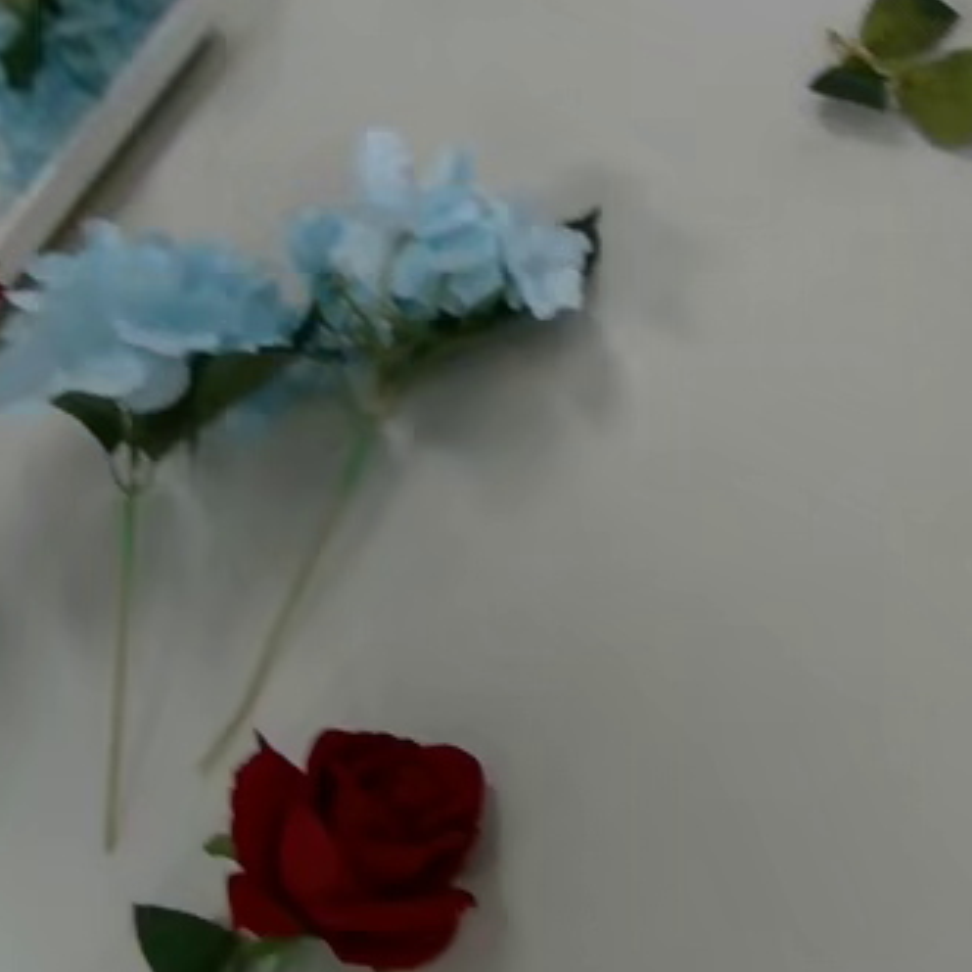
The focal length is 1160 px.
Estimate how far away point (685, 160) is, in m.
0.499
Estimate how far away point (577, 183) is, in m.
0.528
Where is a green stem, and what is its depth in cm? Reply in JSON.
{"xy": [368, 427], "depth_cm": 53.7}
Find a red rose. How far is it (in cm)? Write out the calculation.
Pixel: (371, 853)
Edges: (234, 839), (465, 860)
Size in pixels = sqrt((465 - 234)^2 + (860 - 839)^2) = 232 px
True size: about 7.7 cm
Distance from the camera = focal length * true size / size in pixels = 1160 * 7.7 / 232 = 38.5 cm
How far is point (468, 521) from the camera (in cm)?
48.7
